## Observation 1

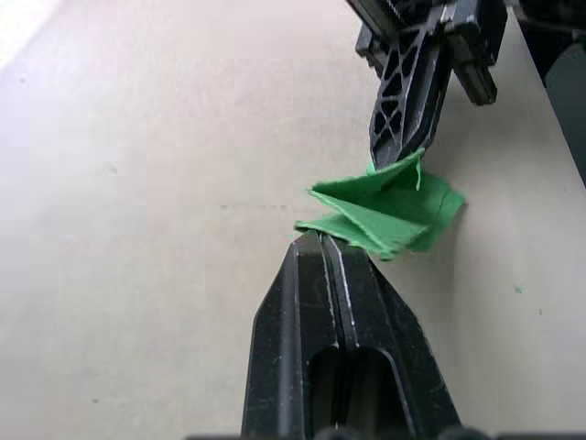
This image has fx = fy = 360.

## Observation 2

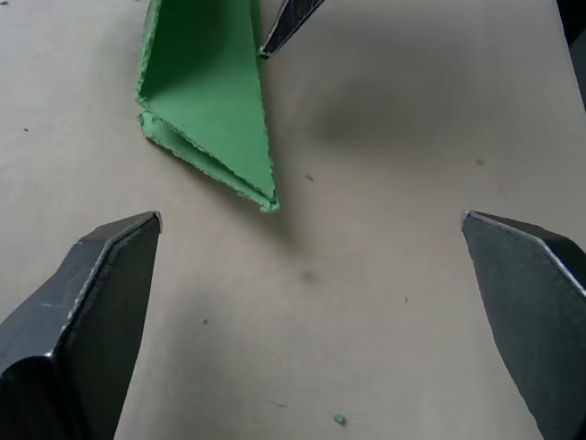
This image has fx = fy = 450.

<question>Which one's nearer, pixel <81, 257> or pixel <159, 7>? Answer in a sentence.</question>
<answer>Between pixel <81, 257> and pixel <159, 7>, the one closer to the camera is pixel <81, 257>.</answer>
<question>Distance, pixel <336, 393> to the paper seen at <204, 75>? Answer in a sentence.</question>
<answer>The 3D distance between pixel <336, 393> and the paper seen at <204, 75> comes to 0.095 metres.</answer>
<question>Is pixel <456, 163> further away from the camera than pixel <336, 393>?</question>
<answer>Yes</answer>
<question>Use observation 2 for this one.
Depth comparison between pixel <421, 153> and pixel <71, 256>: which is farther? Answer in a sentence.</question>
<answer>Of the two, pixel <421, 153> and pixel <71, 256>, the farther is pixel <421, 153>.</answer>
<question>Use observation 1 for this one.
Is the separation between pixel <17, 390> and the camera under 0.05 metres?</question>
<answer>No</answer>
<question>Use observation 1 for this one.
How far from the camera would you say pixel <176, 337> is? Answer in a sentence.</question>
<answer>The scene depth at pixel <176, 337> is 0.133 metres.</answer>
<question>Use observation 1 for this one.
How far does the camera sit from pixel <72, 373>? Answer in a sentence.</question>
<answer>In camera coordinates, pixel <72, 373> has a depth of 0.123 metres.</answer>
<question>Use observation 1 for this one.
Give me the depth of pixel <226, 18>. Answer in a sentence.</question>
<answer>The camera is separated from pixel <226, 18> by 0.241 metres.</answer>
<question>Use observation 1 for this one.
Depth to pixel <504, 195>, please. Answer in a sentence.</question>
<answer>From where the picture was taken, pixel <504, 195> is about 0.187 metres away.</answer>
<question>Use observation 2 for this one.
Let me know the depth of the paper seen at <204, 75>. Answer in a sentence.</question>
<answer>The distance between the lens and the paper seen at <204, 75> is 0.131 metres.</answer>
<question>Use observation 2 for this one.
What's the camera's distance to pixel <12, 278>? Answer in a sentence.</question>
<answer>Pixel <12, 278> sits 0.106 metres from the camera.</answer>
